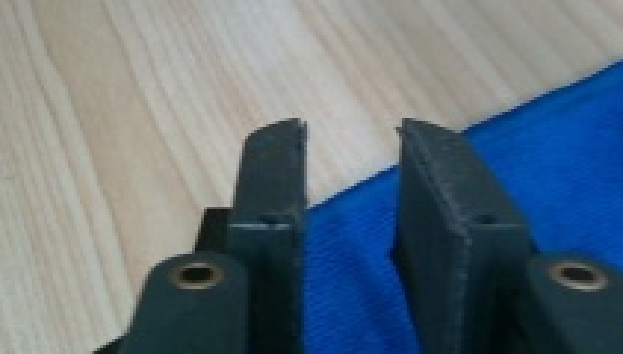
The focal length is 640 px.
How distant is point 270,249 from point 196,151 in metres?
0.086

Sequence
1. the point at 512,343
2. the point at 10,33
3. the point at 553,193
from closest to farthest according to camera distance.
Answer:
the point at 512,343, the point at 553,193, the point at 10,33

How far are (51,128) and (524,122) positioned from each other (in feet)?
0.391

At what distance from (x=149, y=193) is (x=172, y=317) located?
93 mm

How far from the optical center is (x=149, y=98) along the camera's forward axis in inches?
6.51

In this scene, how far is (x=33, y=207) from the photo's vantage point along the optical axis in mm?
152

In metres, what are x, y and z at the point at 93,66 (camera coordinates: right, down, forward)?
(-0.059, -0.030, 0.170)

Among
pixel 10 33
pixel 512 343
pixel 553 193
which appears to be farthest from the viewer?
pixel 10 33

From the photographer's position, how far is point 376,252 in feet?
0.473

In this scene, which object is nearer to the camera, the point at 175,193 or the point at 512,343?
the point at 512,343

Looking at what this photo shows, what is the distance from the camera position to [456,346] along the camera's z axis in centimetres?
7.9

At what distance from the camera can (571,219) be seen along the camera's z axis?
14.8cm

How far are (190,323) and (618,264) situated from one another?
0.112 metres

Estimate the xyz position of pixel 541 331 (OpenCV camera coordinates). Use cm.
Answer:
(2.3, 1.5, 6.6)

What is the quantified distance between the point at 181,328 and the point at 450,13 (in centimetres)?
13.9

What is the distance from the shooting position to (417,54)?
171 mm

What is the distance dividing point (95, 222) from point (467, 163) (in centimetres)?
9.4

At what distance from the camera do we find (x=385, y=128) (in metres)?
0.161

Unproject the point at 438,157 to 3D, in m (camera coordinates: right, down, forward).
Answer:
(0.018, -0.003, 0.093)

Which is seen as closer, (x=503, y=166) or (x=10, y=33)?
(x=503, y=166)

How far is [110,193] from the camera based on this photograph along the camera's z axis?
0.153 metres

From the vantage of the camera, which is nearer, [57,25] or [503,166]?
[503,166]

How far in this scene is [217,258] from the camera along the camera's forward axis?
0.074 m
